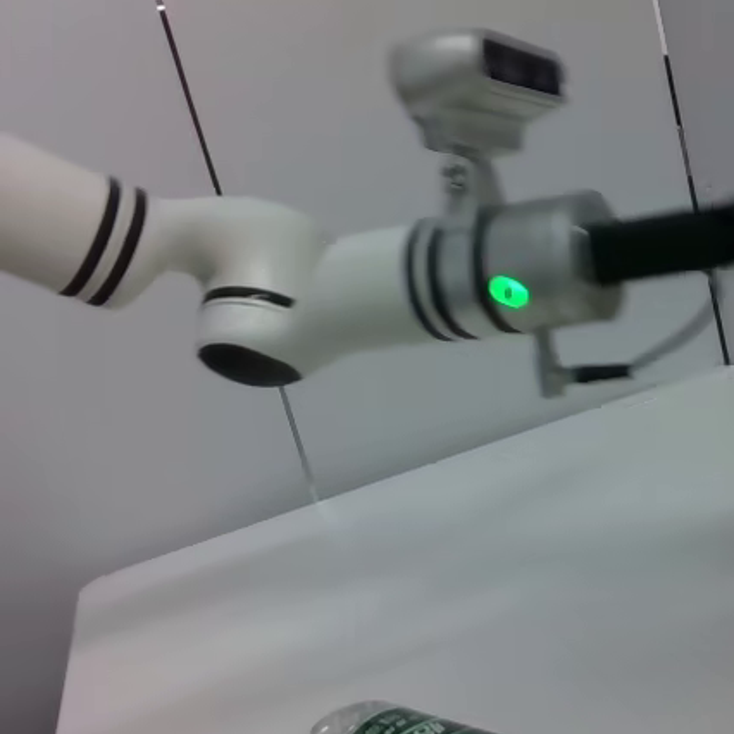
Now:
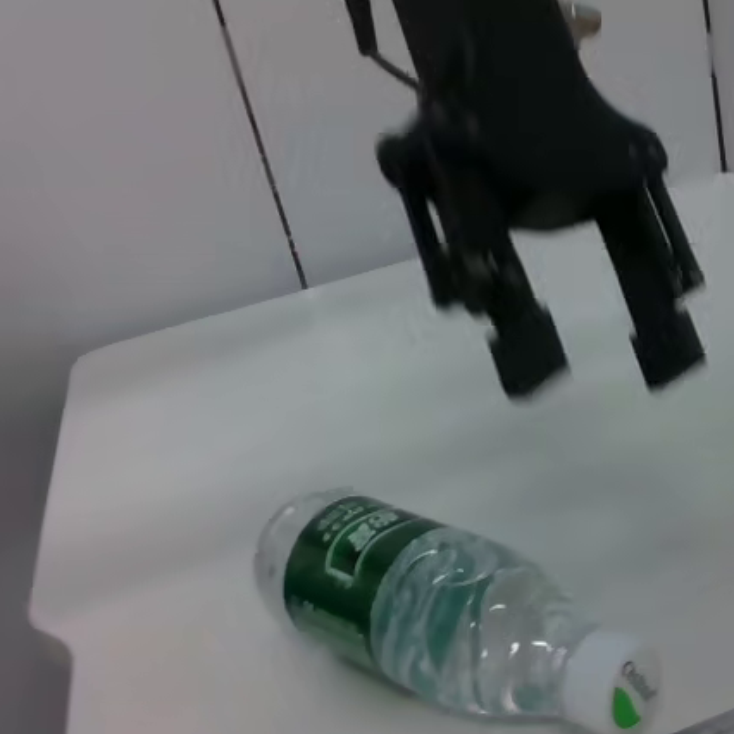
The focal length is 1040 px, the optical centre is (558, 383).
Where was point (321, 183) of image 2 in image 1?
[335, 393]
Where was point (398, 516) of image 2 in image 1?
[444, 727]
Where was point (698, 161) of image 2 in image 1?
[704, 353]
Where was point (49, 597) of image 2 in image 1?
out of view
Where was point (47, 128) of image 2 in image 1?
[66, 354]
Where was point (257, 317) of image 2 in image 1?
[272, 531]
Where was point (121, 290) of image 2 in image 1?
[134, 511]
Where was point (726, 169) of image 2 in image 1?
[729, 363]
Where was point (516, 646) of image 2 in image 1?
out of view
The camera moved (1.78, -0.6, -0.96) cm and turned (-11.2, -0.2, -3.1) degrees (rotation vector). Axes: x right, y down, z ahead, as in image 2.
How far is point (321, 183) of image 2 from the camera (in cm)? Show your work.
Same point in image 1: (335, 393)
Lens distortion: small
With the camera's turn undone = (335, 393) rotated by (11.2, 0.2, 3.1) degrees = (340, 175)
Disparity in x = 340 - 321 = 19 px
Pixels from centre = 340 - 558 = -218 px
Depth = (focal length × move right - pixels from centre × move ahead) / disparity = (1040 × 1.78 - (-218) × (-0.96)) / 19 = (1851.2 - 209.28) / 19 = 1641.92 / 19 = 86.4 cm
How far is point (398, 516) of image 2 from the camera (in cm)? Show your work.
Same point in image 1: (444, 727)
Lens distortion: small
With the camera's turn undone = (444, 727) rotated by (11.2, 0.2, 3.1) degrees = (440, 506)
Disparity in x = 440 - 398 = 42 px
Pixels from centre = 440 - 558 = -118 px
Depth = (focal length × move right - pixels from centre × move ahead) / disparity = (1040 × 1.78 - (-118) × (-0.96)) / 42 = (1851.2 - 113.28) / 42 = 1737.92 / 42 = 41.4 cm
